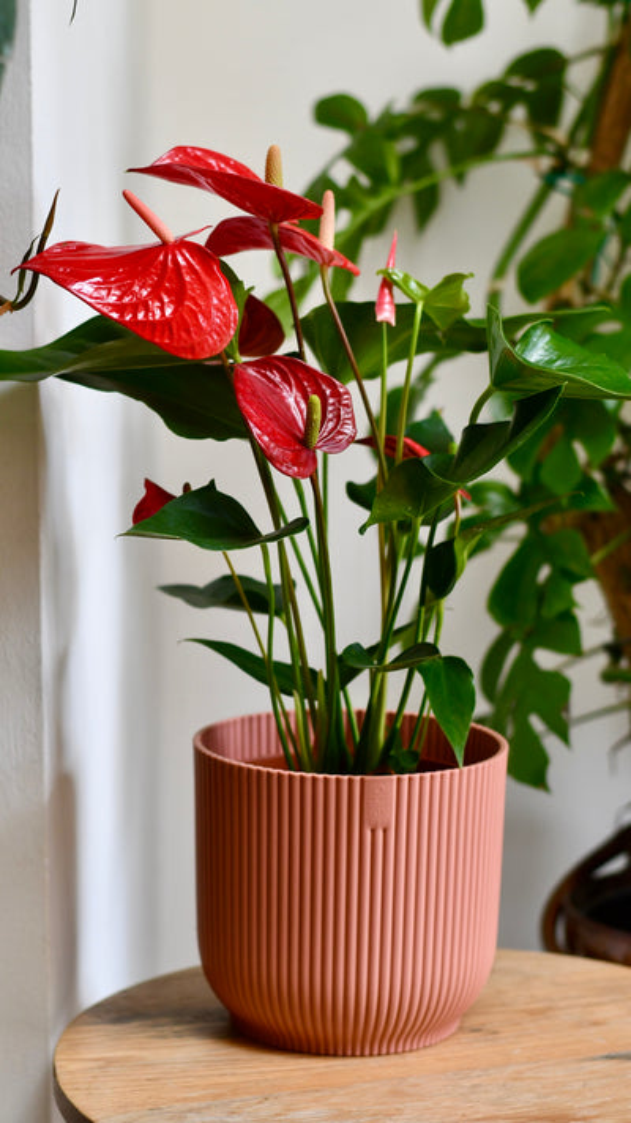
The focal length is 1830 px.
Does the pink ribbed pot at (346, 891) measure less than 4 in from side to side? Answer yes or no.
no
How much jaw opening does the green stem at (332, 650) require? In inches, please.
0.2 in
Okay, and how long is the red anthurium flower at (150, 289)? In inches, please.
3.4 in
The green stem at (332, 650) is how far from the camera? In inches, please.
34.8 in
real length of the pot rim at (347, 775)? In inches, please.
6.1 in
